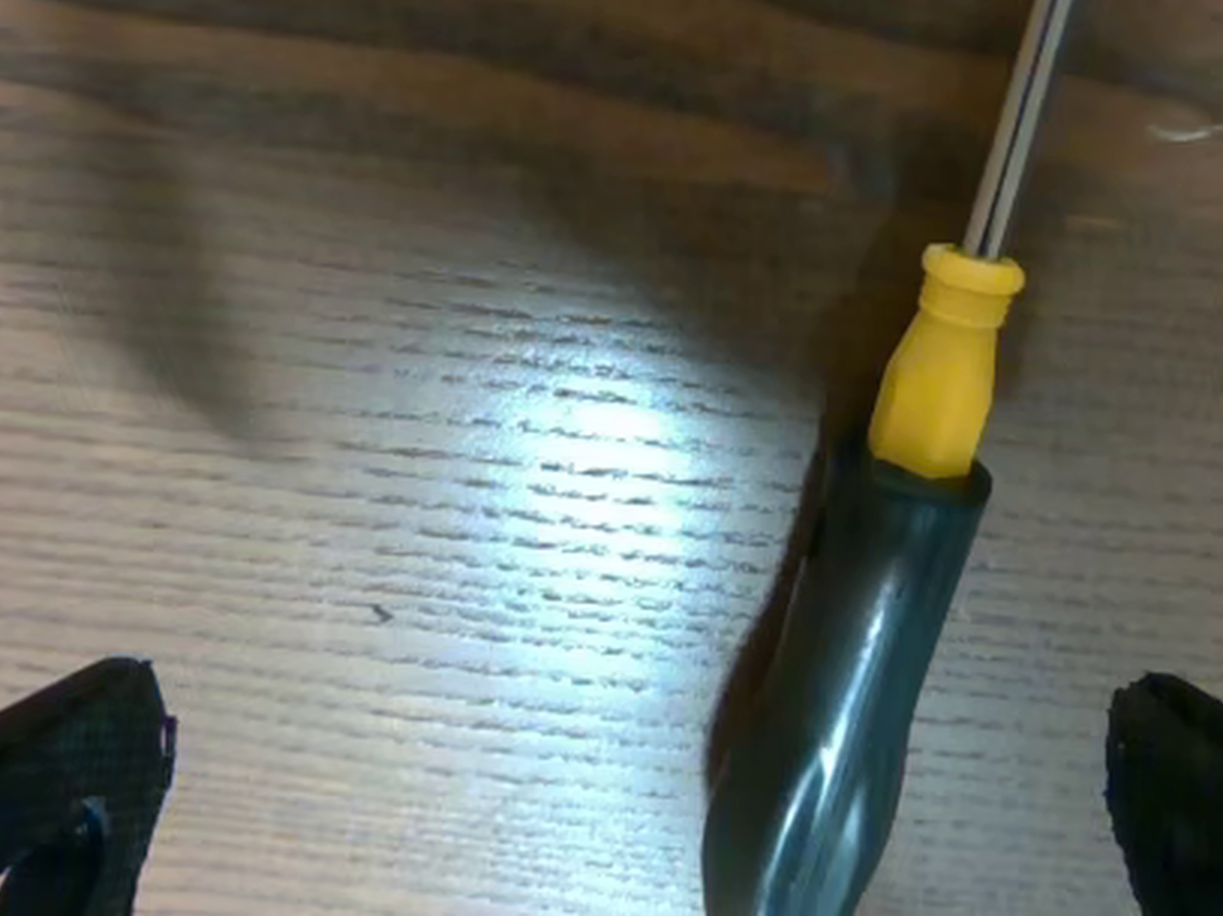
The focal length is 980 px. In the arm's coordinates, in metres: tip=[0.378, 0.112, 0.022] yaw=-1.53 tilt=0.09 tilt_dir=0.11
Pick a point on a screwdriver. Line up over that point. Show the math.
Screwdriver: at (803, 800)
Where the gripper would land: (636, 546)
Gap right in the picture ≈ 0.021 m
Gap up in the picture ≈ -0.025 m
Picture right, in the arm's axes = (cos(yaw), sin(yaw)) = (cos(-1.53), sin(-1.53)) = (0.041, -0.999)
Picture up, in the arm's axes = (-sin(yaw), cos(yaw)) = (0.999, 0.041)
Move = gap right · picture right + gap up · picture up = 0.021 · (0.041, -0.999) + (-0.025) · (0.999, 0.041) = (-0.024, -0.022) m
Goal = tip + move = (0.378, 0.112) + (-0.024, -0.022) = (0.354, 0.090) m
Distance to move = √((-0.024)² + (-0.022)²) = 0.033 m
Lined up before the move (within 0.02 m)? 0.033 ≥ 0.02, so no
